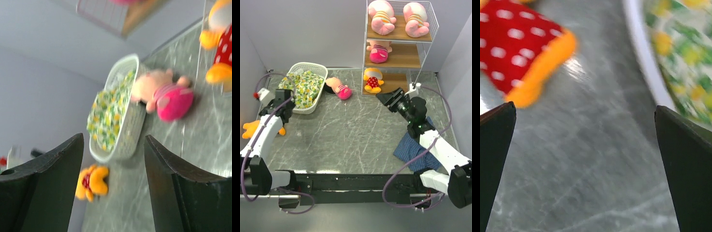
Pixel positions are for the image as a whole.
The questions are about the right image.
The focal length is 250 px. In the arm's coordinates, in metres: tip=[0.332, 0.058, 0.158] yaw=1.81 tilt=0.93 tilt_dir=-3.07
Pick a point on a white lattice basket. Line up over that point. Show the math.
White lattice basket: pixel (640, 53)
Spot straight below the gripper: (562, 99)
Error right in the image ≈ 0.058 m
Error up in the image ≈ 0.044 m
Image right, in the arm's axes = (cos(yaw), sin(yaw)) = (cos(1.81), sin(1.81)) = (-0.237, 0.972)
Image up, in the arm's axes = (-sin(yaw), cos(yaw)) = (-0.972, -0.237)
Move = error right × image right + error up × image up = 0.058 × (-0.237, 0.972) + 0.044 × (-0.972, -0.237) = (-0.057, 0.046) m
New position = tip + move = (0.332, 0.058) + (-0.057, 0.046) = (0.275, 0.104) m
Distance to move = √((-0.057)² + 0.046²) = 0.073 m
Lined up already (within 0.02 m)? 0.073 ≥ 0.02, so no
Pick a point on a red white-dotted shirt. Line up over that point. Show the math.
Red white-dotted shirt: pixel (488, 21)
Spot straight below the gripper: (562, 99)
Error right in the image ≈ -0.070 m
Error up in the image ≈ 0.068 m
Image right, in the arm's axes = (cos(yaw), sin(yaw)) = (cos(1.81), sin(1.81)) = (-0.237, 0.972)
Image up, in the arm's axes = (-sin(yaw), cos(yaw)) = (-0.972, -0.237)
Move = error right × image right + error up × image up = -0.070 × (-0.237, 0.972) + 0.068 × (-0.972, -0.237) = (-0.050, -0.084) m
New position = tip + move = (0.332, 0.058) + (-0.050, -0.084) = (0.282, -0.026) m
Distance to move = √((-0.050)² + (-0.084)²) = 0.098 m
Lined up already (within 0.02 m)? 0.098 ≥ 0.02, so no
